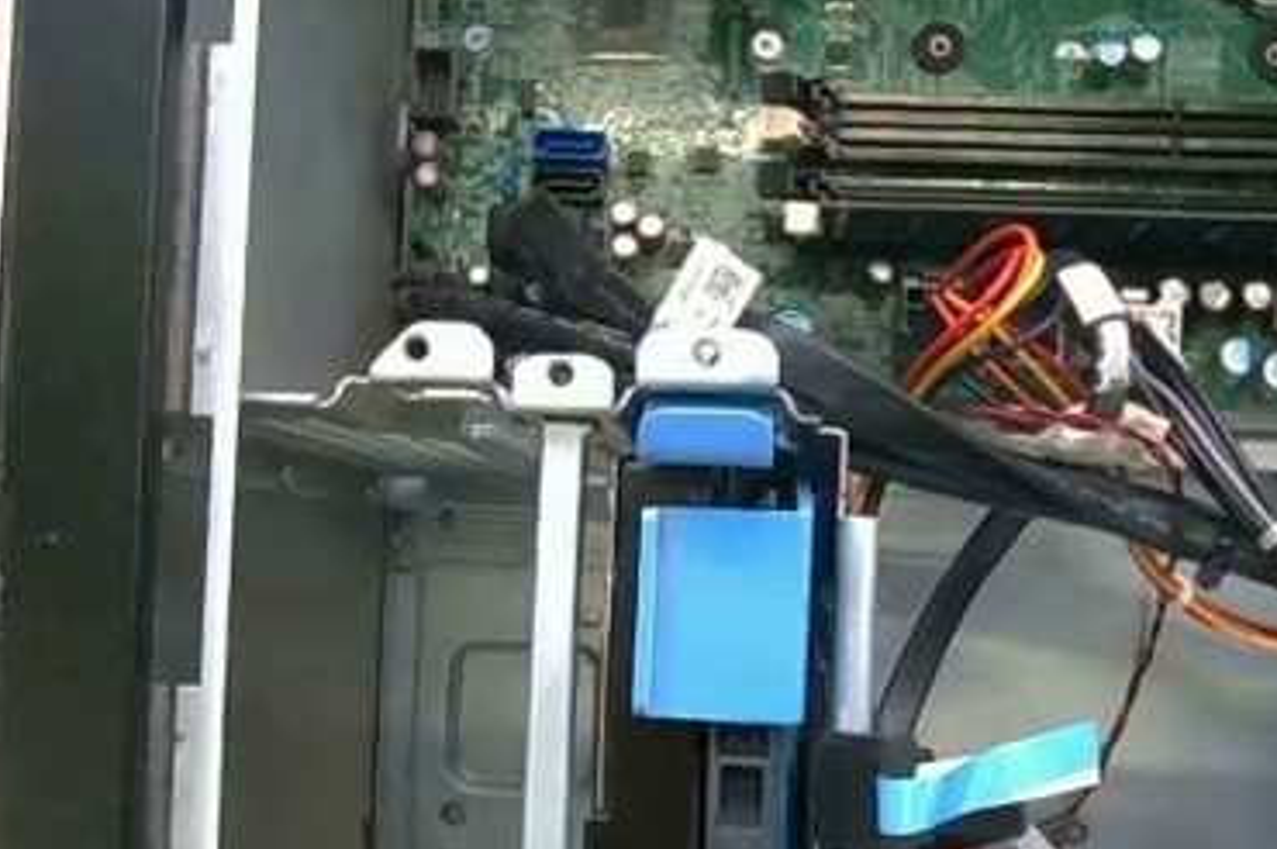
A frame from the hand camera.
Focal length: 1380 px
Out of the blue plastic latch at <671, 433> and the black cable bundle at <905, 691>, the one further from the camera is the black cable bundle.
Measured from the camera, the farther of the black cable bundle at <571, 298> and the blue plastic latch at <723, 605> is the black cable bundle.
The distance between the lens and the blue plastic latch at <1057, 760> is 164 millimeters.
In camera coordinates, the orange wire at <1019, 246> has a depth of 253 millimeters.
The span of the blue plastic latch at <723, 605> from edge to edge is 21 millimeters.
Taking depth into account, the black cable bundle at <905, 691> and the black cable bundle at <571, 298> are 104 millimeters apart.
